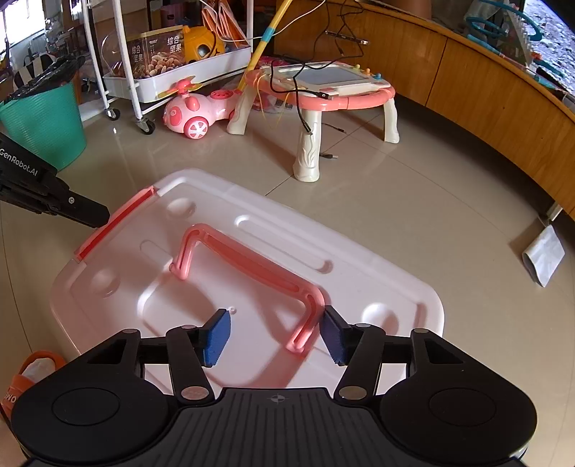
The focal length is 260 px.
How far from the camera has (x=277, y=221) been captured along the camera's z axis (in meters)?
0.217

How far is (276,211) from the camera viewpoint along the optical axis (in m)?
0.222

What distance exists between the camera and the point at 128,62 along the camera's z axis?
17.05 inches

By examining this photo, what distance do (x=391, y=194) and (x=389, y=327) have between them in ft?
1.312

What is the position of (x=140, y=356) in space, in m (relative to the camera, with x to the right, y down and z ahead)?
(-0.042, 0.034, 0.073)

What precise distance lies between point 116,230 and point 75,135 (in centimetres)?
58.3

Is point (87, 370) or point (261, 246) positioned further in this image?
point (261, 246)

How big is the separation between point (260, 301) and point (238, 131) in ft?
1.690

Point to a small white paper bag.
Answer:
(543, 259)

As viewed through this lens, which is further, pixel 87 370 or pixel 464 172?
pixel 464 172

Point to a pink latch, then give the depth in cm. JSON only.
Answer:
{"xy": [119, 219], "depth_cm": 21.4}

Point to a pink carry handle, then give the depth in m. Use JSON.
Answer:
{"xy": [248, 262], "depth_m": 0.165}

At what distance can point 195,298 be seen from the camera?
181 mm

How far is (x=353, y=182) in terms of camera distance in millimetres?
509

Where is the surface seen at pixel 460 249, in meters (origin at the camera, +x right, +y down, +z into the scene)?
(0.357, -0.002, 0.425)

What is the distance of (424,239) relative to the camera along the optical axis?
1.421 ft

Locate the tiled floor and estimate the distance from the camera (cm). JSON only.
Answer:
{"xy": [413, 216], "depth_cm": 46.6}

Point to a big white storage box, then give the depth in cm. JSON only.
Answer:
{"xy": [381, 287], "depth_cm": 18.6}

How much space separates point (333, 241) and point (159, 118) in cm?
66.4

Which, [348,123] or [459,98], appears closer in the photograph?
[459,98]

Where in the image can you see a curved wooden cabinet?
[485,75]

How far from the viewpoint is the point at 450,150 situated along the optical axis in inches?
25.39

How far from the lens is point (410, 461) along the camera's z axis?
33 mm
